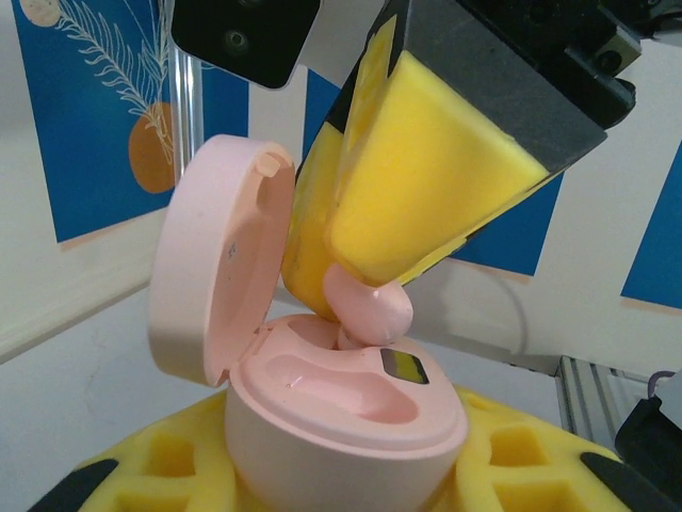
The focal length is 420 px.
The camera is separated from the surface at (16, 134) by 52.5 cm.
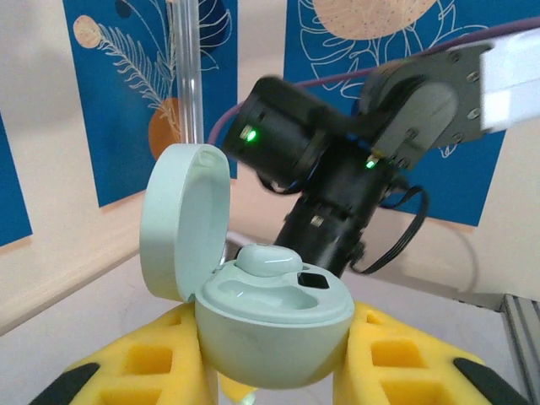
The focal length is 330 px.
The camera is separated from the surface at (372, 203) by 23.8 cm.
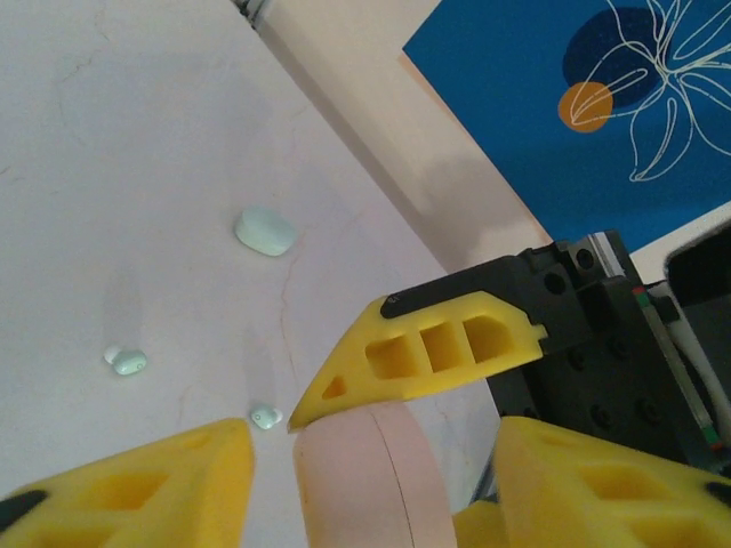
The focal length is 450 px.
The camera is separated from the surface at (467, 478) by 47.7 cm.
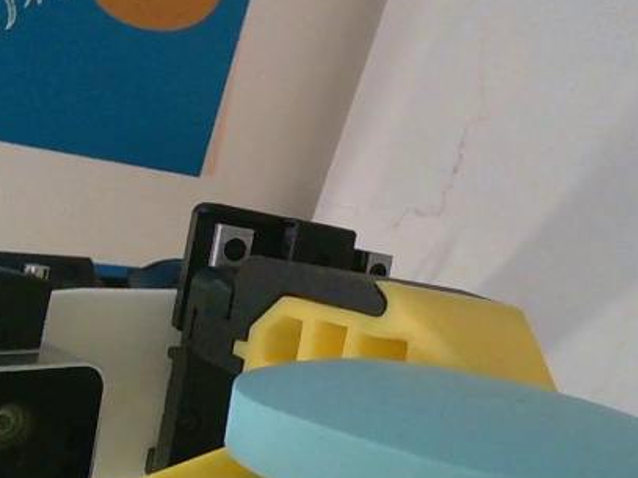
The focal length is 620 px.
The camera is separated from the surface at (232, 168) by 73.5 cm.
